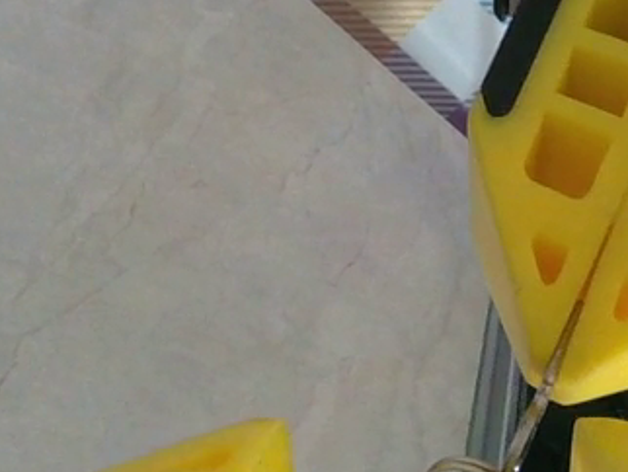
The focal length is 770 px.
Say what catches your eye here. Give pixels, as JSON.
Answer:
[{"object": "thin metal strip", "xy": [533, 412]}]

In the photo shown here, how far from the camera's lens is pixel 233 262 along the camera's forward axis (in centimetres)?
44.7

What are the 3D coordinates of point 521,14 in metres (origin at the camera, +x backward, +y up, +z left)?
(-0.108, 0.033, -0.031)

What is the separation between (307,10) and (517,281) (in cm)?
57.4

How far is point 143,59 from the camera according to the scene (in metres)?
0.492

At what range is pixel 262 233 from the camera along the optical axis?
473 millimetres

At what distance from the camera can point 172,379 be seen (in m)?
0.388

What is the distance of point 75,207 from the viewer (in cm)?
40.6

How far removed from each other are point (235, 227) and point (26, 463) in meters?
0.176

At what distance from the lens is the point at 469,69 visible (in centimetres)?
72.9

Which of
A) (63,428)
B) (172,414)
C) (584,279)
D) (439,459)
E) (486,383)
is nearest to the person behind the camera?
(584,279)

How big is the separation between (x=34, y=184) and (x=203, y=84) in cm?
15.1

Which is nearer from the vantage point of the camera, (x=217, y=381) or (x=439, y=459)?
(x=217, y=381)

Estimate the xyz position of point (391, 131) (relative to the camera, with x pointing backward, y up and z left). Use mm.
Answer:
(-617, 85, -63)

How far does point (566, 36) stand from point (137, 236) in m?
0.339

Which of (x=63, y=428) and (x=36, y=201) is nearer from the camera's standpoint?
(x=63, y=428)

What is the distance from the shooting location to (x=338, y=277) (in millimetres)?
491

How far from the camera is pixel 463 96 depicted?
0.749m
